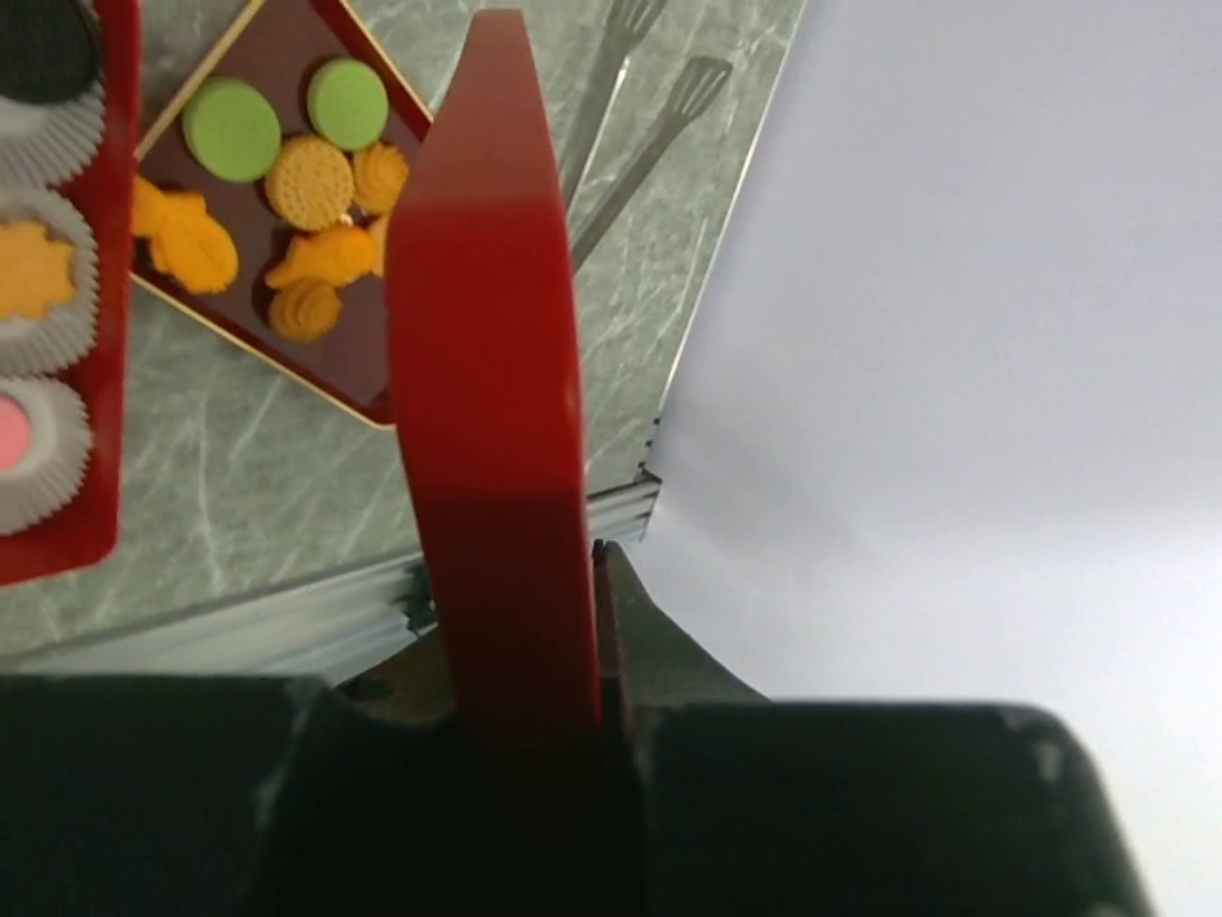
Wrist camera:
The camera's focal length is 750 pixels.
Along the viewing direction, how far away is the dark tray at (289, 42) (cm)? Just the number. 36.3
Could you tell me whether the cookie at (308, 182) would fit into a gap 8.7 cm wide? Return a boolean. True
